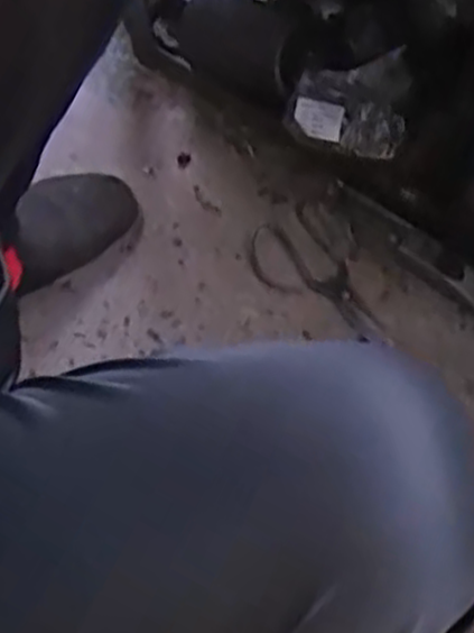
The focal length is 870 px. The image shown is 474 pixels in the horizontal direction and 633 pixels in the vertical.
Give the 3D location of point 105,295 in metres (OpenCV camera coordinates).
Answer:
(-0.131, -0.023, 0.902)

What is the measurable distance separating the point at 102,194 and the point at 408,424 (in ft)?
2.061

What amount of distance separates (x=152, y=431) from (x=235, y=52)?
2.023 feet

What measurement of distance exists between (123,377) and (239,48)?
0.577m

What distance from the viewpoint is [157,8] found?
968mm

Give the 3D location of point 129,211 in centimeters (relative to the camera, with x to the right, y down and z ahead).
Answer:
(-11.1, -11.1, 91.8)

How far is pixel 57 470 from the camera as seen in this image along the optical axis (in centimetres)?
38.7

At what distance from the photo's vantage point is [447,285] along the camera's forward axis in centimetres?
89.0

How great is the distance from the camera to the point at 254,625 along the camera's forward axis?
1.142 feet

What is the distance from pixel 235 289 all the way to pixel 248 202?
0.100 meters

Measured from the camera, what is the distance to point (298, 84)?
87.0 centimetres

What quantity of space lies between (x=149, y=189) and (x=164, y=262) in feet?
0.296

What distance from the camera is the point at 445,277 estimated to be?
0.890 metres

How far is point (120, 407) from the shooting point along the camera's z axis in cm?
40.3

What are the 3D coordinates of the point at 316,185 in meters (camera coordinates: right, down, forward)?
(0.088, -0.145, 0.952)

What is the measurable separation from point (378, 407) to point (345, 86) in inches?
21.50

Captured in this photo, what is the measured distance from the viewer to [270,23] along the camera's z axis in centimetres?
90.1

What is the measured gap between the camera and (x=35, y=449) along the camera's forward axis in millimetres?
399
